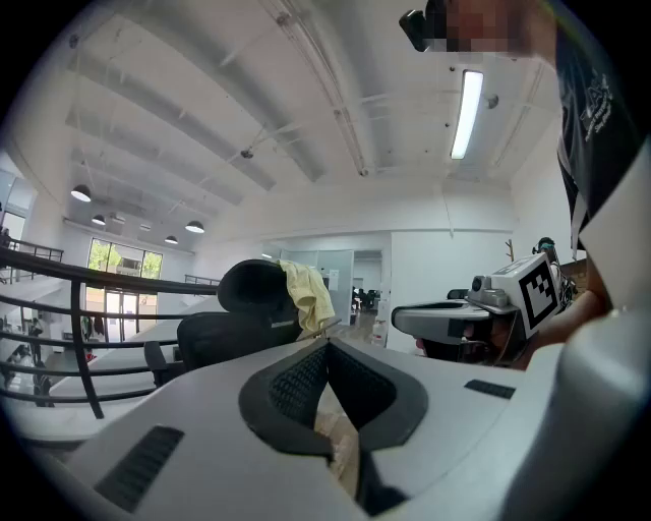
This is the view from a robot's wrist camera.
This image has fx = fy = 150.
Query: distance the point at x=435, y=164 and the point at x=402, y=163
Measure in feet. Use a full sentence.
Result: The segment joining the point at x=435, y=164 and the point at x=402, y=163 has a length of 2.1 ft.
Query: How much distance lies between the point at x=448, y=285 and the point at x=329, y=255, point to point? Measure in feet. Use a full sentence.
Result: The point at x=448, y=285 and the point at x=329, y=255 sit about 9.9 ft from each other.
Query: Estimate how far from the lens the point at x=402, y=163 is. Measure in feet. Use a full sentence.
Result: Looking through the camera, the point at x=402, y=163 is about 8.1 ft away.
